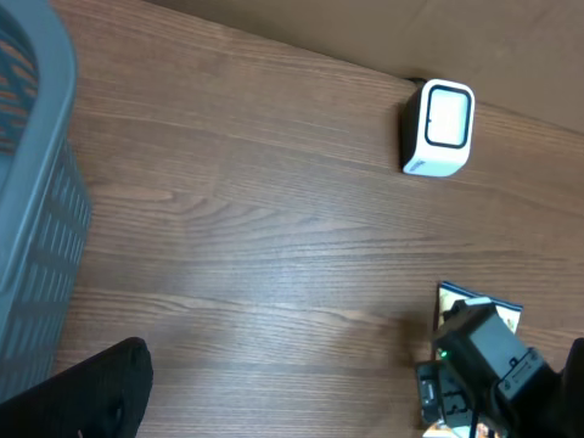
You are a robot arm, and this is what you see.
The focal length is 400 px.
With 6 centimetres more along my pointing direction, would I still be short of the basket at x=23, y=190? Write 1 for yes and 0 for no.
1
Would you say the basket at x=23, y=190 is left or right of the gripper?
Left
